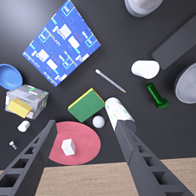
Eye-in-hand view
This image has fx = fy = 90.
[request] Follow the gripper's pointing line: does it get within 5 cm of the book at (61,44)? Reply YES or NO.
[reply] NO.
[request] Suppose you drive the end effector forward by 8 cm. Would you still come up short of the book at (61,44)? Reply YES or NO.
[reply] YES.
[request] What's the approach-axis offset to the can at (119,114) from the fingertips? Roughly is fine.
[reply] About 11 cm, forward only.
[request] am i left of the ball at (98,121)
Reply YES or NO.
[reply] YES.
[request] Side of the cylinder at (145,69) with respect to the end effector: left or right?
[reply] For the cylinder at (145,69), it's right.
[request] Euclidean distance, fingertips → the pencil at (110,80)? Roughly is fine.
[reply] About 22 cm straight-line.
